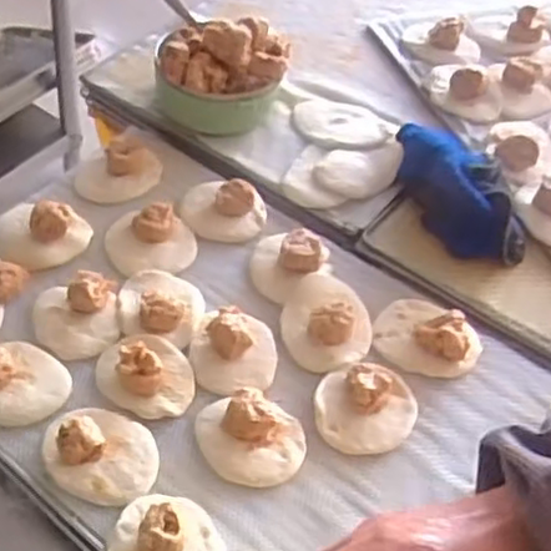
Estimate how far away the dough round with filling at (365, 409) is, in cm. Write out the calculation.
Opposite edges: (312, 409), (418, 409)
Physical size: about 9.1 cm
Size in pixels = 418 - 312 = 106 px
Focal length: about 810 px
Distance = focal length * physical size / size in pixels = 810 * 9.1 / 106 = 69.5 cm
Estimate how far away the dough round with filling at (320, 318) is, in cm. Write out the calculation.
Opposite edges: (321, 272), (321, 375)
Physical size: about 9.6 cm
Size in pixels = 375 - 272 = 103 px
Distance = focal length * physical size / size in pixels = 810 * 9.6 / 103 = 75.5 cm
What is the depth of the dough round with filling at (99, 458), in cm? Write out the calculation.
Opposite edges: (41, 457), (159, 457)
Physical size: about 9.6 cm
Size in pixels = 159 - 41 = 118 px
Distance = focal length * physical size / size in pixels = 810 * 9.6 / 118 = 65.9 cm
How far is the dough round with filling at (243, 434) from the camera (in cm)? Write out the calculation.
Opposite edges: (195, 439), (306, 439)
Physical size: about 9.2 cm
Size in pixels = 306 - 195 = 111 px
Distance = focal length * physical size / size in pixels = 810 * 9.2 / 111 = 67.1 cm
